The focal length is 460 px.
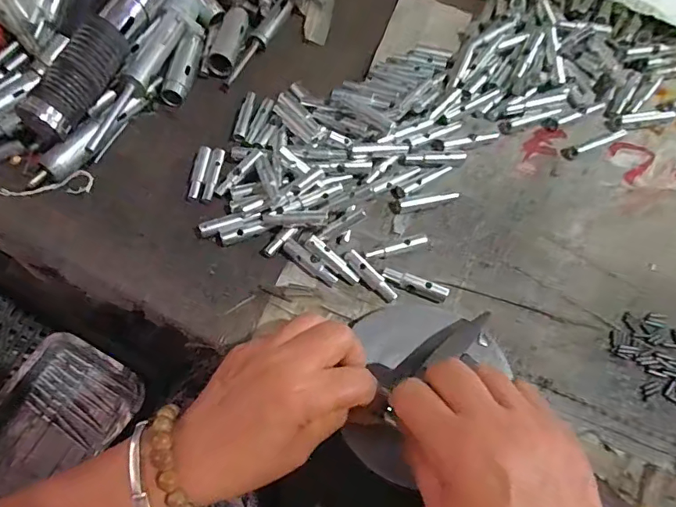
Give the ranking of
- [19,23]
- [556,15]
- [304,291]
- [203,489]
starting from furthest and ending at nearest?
[556,15]
[19,23]
[304,291]
[203,489]

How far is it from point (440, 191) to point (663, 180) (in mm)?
194

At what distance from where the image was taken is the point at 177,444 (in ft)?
0.841

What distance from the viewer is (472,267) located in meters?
0.387

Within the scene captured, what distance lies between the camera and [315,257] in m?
0.365

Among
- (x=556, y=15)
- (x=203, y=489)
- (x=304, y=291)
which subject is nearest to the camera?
(x=203, y=489)

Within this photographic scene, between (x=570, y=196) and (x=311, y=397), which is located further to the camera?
(x=570, y=196)

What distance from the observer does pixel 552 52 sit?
0.472 m

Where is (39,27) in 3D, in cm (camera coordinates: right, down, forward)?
(-28.0, -20.9, 41.8)

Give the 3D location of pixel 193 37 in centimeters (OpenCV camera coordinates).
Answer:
(-14.1, -20.3, 44.8)

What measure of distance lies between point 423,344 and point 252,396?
0.135 meters

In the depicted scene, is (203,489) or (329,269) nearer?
(203,489)

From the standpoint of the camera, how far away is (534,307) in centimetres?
37.4

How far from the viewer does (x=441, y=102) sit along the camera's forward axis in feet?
1.442

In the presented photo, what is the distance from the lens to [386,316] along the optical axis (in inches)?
13.94

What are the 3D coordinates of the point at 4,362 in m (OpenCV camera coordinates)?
(-0.520, 0.169, 0.644)

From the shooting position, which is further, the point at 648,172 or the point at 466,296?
the point at 648,172

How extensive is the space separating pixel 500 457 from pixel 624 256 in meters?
0.252

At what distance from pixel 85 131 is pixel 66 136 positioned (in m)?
0.020

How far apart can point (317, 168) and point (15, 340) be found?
58.3 centimetres

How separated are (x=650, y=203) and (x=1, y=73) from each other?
23.17 inches

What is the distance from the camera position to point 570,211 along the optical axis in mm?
424

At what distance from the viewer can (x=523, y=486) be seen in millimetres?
221
